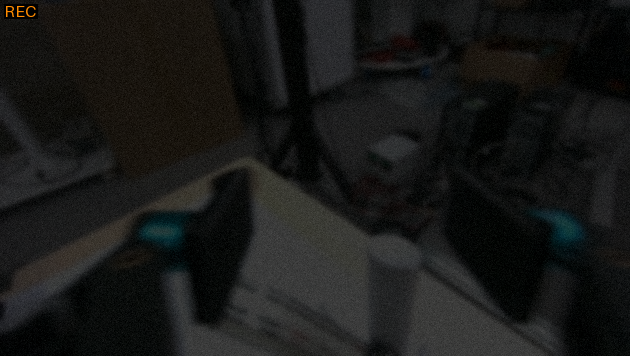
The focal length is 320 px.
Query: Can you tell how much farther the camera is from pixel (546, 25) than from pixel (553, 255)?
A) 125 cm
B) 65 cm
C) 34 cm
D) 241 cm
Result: D)
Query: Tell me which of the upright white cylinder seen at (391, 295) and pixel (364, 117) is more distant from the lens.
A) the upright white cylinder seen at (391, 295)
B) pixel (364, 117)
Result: B)
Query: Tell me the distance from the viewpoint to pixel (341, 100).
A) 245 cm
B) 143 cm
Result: A)
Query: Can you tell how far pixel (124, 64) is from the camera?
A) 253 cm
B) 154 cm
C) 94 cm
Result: B)
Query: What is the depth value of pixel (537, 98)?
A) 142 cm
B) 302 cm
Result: A)
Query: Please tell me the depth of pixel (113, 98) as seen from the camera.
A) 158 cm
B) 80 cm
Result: A)
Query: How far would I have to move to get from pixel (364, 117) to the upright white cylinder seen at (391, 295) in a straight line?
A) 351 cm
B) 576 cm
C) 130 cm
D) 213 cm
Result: D)
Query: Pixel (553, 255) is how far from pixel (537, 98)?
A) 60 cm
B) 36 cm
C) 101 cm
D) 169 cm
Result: D)
